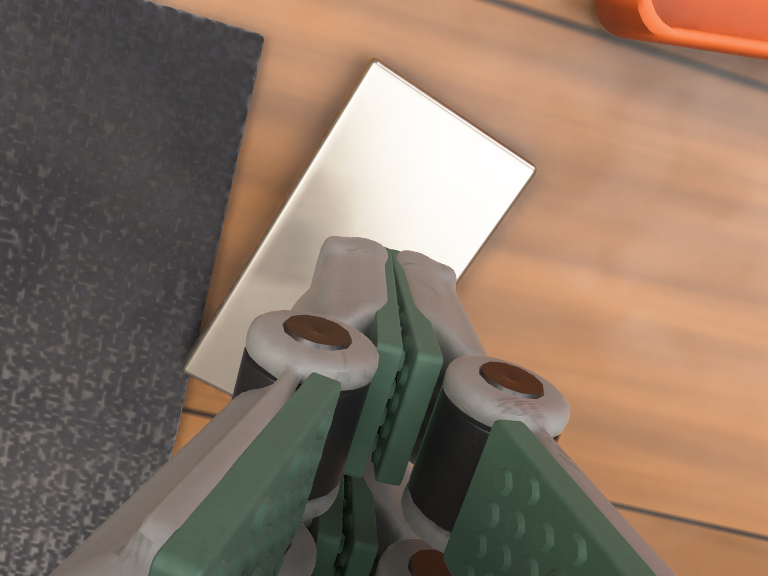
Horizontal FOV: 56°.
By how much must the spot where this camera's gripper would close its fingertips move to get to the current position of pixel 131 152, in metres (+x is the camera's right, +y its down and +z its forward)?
(-0.063, -0.057, 0.070)

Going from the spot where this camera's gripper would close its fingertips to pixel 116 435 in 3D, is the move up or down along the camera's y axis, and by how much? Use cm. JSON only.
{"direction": "down", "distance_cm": 2.5}

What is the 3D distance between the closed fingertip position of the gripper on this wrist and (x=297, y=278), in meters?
0.083

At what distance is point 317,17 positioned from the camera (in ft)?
0.626

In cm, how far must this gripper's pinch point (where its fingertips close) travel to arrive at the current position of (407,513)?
3.7

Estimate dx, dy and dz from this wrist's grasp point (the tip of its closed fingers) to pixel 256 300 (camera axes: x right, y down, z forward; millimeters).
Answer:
(-31, -17, 78)

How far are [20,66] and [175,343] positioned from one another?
0.086 meters

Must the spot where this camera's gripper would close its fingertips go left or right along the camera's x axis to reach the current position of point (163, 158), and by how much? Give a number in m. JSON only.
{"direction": "left", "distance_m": 0.055}

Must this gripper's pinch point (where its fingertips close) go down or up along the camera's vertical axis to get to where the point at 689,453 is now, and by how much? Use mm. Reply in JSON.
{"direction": "down", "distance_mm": 35}

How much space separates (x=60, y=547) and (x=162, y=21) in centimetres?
17.0

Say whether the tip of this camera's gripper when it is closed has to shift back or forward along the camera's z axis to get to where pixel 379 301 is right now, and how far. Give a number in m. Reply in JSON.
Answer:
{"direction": "back", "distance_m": 0.024}

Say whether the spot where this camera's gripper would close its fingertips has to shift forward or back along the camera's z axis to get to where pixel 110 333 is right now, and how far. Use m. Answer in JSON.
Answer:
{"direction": "forward", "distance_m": 0.087}

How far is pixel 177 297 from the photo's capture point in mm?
212

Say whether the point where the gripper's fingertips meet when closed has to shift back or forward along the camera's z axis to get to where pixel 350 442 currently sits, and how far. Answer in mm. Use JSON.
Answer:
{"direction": "back", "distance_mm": 40}

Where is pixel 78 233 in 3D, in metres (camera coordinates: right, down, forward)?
(-0.086, -0.015, 0.204)

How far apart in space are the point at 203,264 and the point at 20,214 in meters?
0.051

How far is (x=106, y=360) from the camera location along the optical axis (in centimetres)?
21.8

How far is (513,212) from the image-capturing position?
212 millimetres

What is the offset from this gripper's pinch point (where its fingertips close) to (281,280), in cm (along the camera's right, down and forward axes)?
(-2.4, -2.3, 7.7)

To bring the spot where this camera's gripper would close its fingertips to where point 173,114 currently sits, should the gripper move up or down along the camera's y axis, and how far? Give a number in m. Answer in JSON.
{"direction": "up", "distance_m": 0.067}
